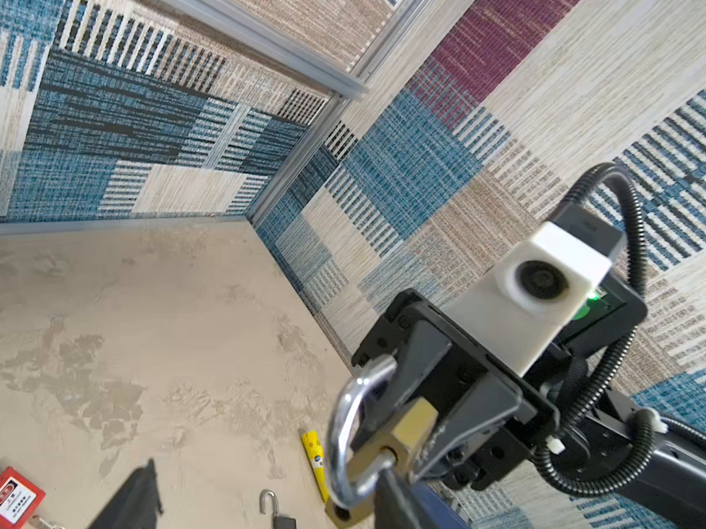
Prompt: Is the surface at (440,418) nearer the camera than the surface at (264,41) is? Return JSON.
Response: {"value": true}

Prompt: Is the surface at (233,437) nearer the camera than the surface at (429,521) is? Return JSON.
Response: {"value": false}

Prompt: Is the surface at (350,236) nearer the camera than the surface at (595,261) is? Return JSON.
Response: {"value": false}

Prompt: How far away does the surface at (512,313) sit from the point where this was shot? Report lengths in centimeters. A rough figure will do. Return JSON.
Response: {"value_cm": 22}

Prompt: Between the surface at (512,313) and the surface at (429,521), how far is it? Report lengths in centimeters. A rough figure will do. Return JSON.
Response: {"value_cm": 16}

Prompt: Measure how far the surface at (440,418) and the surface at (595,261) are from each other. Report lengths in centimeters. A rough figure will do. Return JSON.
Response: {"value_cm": 10}

